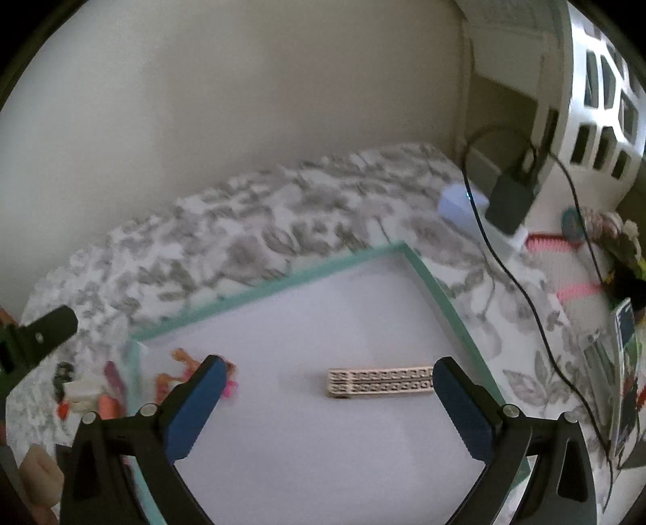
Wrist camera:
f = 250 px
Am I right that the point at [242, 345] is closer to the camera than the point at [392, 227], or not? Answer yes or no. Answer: yes
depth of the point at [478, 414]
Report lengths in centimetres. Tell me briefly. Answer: Approximately 6.3 centimeters.
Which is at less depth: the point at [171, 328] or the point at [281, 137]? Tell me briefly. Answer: Going with the point at [171, 328].
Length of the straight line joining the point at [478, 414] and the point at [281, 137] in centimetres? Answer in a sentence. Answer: I'd say 47.2 centimeters.
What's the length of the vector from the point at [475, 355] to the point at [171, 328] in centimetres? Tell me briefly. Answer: ~26.6 centimeters
